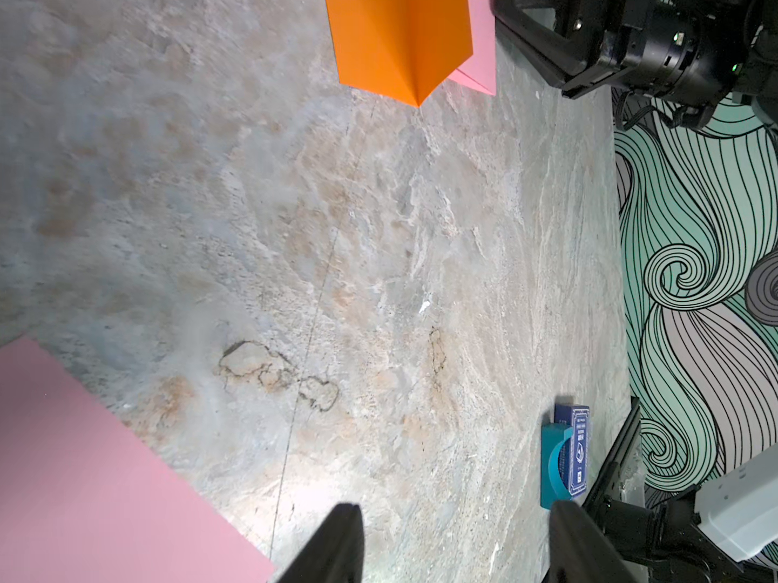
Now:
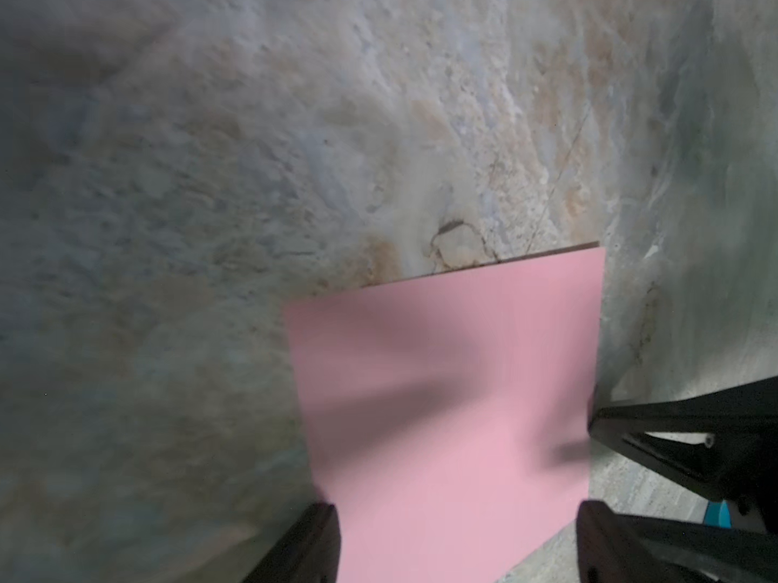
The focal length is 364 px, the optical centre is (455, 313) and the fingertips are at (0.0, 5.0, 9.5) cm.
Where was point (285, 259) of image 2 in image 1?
[88, 418]
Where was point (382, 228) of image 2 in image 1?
[171, 368]
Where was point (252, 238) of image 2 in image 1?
[54, 415]
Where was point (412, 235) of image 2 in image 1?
[200, 364]
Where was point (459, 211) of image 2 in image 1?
[239, 335]
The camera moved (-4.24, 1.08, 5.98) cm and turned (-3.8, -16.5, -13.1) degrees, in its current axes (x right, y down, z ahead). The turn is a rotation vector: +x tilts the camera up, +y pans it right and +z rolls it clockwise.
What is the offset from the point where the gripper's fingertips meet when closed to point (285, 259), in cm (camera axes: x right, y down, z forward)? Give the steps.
In image 1: (88, 418)
Lens distortion: small, but non-square pixels can throw off triangulation
Depth: about 8.4 cm
Right of the camera = (x - centre x) * depth / focal length = (285 - 455) * 8.4 / 364 = -3.9 cm
Down from the camera = (y - centre y) * depth / focal length = (259 - 313) * 8.4 / 364 = -1.2 cm
Offset = (right, down, depth) - fingertips = (-3.9, -1.2, 8.4) - (0.0, 5.0, 9.5) = (-3.9, -6.2, -1.1) cm
Between the fingers? no
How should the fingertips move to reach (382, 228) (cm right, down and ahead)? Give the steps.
In image 1: (171, 368)
Lens distortion: small
With the camera's turn undone = (171, 368) rotated by (3.8, 16.5, 13.1) degrees = (310, 292)
Parallax in x = 310 - 382 = -72 px
Pixels from centre = 310 - 455 = -145 px
Depth = (focal length * move right - pixels from centre * move ahead) / parallax = (364 * (-4.24) - (-145) * 5.98) / (-72) = (-1543.36 - (-867.1)) / (-72) = -676.26 / (-72) = 9.4 cm
Right of the camera = (x - centre x) * depth / focal length = (382 - 455) * 9.4 / 364 = -1.9 cm
Down from the camera = (y - centre y) * depth / focal length = (228 - 313) * 9.4 / 364 = -2.2 cm
Offset = (right, down, depth) - fingertips = (-1.9, -2.2, 9.4) - (0.0, 5.0, 9.5) = (-1.9, -7.2, -0.1) cm
Between the fingers? no
